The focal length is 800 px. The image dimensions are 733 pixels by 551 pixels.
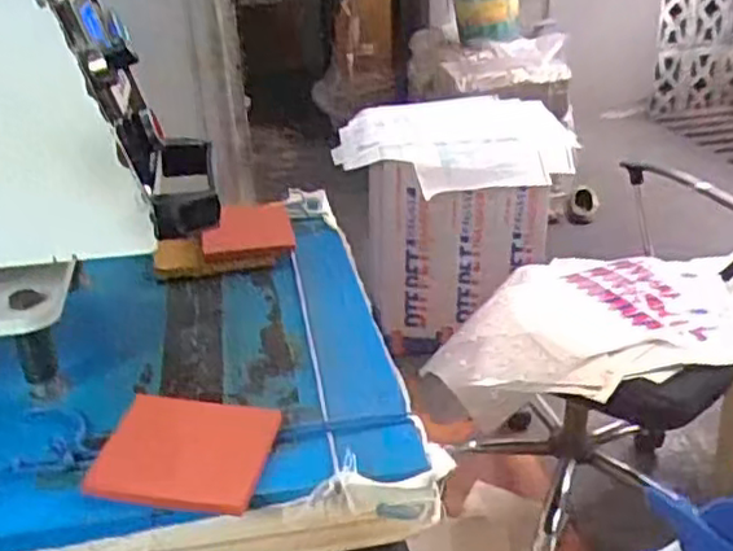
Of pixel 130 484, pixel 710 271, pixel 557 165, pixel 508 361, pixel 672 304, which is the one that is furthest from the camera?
pixel 557 165

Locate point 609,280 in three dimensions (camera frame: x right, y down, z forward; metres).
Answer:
(0.526, 0.011, 1.739)

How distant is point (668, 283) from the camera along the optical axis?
69.52 inches

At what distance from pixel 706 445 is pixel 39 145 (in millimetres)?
2032

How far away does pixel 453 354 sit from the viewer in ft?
5.02

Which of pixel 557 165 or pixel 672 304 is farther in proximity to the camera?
pixel 557 165

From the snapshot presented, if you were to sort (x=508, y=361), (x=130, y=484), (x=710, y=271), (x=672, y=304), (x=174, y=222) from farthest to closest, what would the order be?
(x=710, y=271) → (x=672, y=304) → (x=508, y=361) → (x=174, y=222) → (x=130, y=484)

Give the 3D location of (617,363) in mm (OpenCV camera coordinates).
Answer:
(454, 160, 1456)

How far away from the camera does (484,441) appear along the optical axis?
1938mm

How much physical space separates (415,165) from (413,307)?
1.684 feet

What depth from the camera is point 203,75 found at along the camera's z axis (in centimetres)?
167.9

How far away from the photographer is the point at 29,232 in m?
0.47

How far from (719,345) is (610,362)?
30.4 cm

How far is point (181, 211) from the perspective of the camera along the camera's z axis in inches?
19.48

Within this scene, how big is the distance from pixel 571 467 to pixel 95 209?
1603 millimetres

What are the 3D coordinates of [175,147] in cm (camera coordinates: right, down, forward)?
(-14.1, -9.4, 59.4)

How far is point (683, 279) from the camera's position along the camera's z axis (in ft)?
5.90

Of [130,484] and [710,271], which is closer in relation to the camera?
[130,484]

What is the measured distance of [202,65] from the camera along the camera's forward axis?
1666 mm

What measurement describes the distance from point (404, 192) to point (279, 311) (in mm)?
1679

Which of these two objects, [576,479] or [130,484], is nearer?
[130,484]

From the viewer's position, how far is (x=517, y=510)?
1.92 m

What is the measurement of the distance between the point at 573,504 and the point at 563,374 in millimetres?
576
